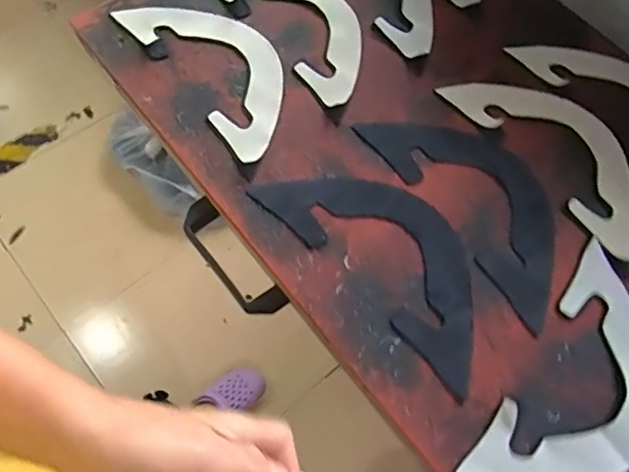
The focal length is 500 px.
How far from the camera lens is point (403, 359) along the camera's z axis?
441 mm

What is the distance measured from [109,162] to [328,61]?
96.6 centimetres

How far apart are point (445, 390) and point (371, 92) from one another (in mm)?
319

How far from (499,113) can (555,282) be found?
0.645 feet

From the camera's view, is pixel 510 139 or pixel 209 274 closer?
pixel 510 139

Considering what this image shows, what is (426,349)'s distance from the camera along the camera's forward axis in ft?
1.456

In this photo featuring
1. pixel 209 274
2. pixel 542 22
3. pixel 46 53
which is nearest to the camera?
pixel 542 22

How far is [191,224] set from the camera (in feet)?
1.679

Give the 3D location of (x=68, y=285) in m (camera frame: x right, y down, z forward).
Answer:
(-0.629, 0.126, 1.296)

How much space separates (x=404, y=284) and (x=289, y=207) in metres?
0.134

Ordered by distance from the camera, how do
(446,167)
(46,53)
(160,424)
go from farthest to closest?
(46,53) > (446,167) > (160,424)

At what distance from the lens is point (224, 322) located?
1.244 metres

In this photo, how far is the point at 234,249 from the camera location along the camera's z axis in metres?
1.297

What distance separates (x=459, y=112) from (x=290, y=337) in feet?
2.661

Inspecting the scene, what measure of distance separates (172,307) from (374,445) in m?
0.591

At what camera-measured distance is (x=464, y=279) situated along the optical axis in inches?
18.47

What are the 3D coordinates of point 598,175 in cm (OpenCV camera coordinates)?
(29.6, -6.3, 52.3)

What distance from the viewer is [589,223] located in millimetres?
497

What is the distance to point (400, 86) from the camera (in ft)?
1.845

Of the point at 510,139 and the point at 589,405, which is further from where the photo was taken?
the point at 510,139

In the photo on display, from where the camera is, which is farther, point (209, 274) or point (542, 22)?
point (209, 274)

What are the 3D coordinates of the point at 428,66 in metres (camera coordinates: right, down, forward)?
(0.130, -0.194, 0.574)

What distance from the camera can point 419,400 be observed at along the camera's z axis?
427mm
